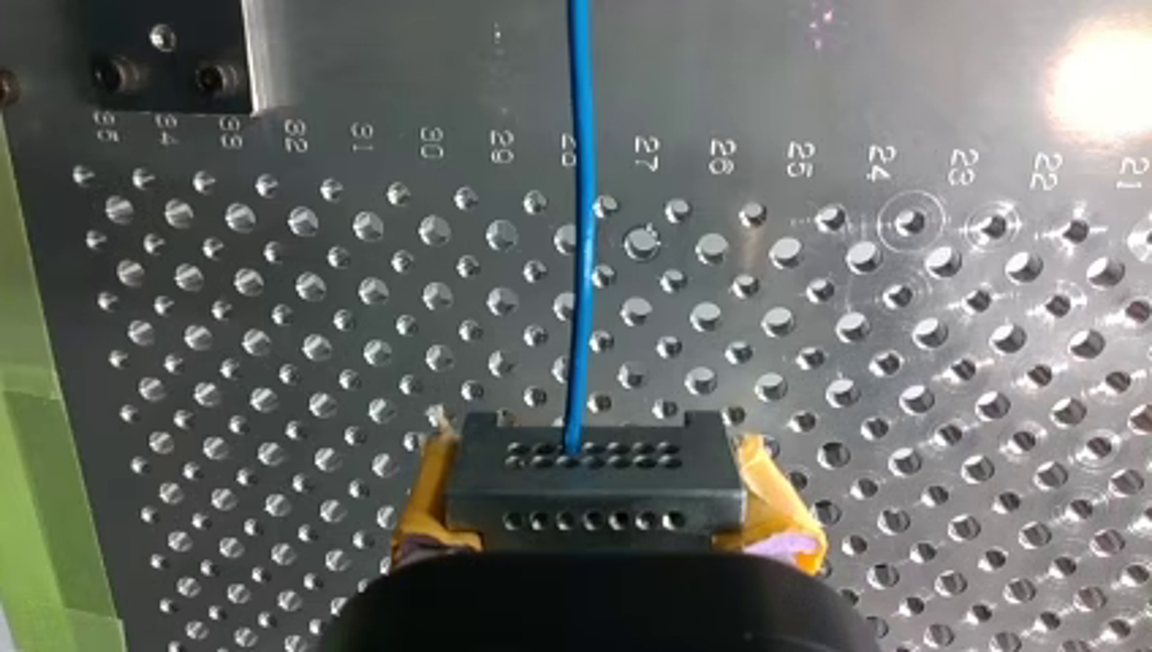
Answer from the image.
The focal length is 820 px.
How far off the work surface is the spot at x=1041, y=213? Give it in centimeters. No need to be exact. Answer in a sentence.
Its height is 0 centimetres.
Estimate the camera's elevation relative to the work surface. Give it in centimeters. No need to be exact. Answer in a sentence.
It's 22 centimetres up.
